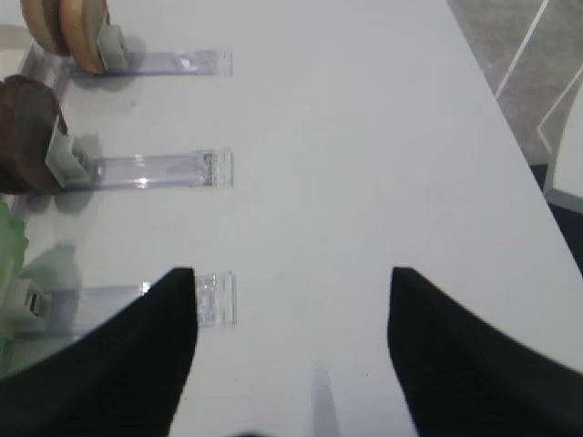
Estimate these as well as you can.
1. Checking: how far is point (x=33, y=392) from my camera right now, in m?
About 0.06 m.
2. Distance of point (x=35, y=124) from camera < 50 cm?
yes
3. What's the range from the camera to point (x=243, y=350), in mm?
304 mm, roughly.
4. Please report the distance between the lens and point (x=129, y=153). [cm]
Roughly 40 cm.
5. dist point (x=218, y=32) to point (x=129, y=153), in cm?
About 20 cm apart.
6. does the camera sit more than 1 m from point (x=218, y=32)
no
